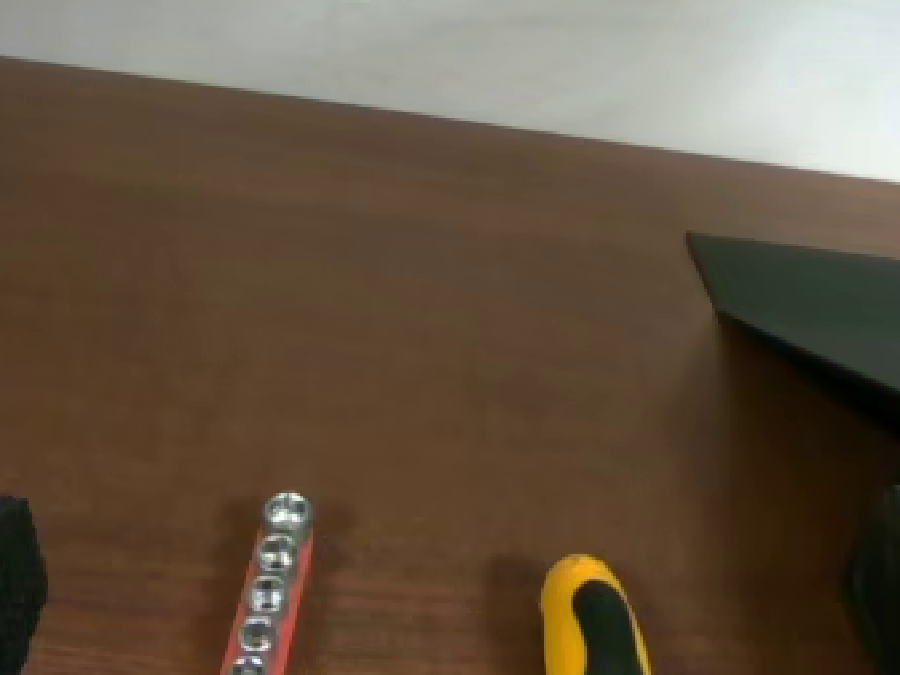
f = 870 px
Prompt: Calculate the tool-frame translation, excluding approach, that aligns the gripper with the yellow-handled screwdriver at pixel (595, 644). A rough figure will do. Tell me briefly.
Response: Go 4 cm right and 14 cm down.

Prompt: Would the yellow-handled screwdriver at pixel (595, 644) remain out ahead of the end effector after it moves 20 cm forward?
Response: nope

